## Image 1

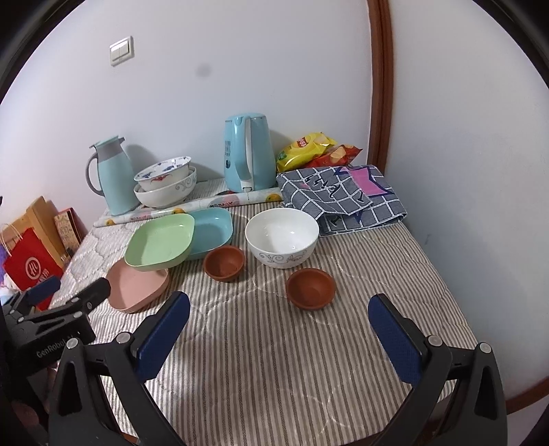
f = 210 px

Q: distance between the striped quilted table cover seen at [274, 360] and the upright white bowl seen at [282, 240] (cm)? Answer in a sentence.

The estimated distance from the upright white bowl seen at [282, 240] to the striped quilted table cover seen at [274, 360] is 21.4cm.

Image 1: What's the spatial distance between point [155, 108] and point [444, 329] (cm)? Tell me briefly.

The straight-line distance between point [155, 108] and point [444, 329] is 88.4cm.

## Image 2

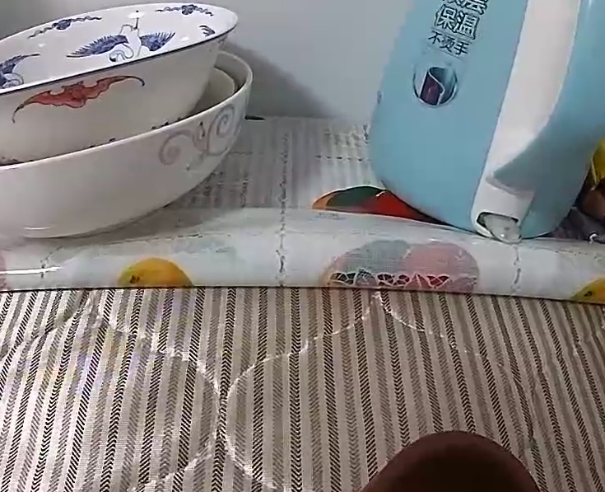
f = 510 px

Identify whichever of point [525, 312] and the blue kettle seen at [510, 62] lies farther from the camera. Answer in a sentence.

Depth comparison of point [525, 312] and the blue kettle seen at [510, 62]: the farther is point [525, 312].

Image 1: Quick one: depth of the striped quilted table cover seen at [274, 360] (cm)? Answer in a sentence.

From the lens, the striped quilted table cover seen at [274, 360] is about 24.1cm away.

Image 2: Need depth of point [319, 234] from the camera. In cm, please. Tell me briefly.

The distance from the camera to point [319, 234] is 25.7cm.

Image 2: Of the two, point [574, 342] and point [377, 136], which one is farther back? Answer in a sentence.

Between point [574, 342] and point [377, 136], the one lying at greater depth is point [377, 136].

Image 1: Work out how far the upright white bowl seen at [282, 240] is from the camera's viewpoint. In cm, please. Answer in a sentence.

The estimated depth of the upright white bowl seen at [282, 240] from the camera is 39.0cm.

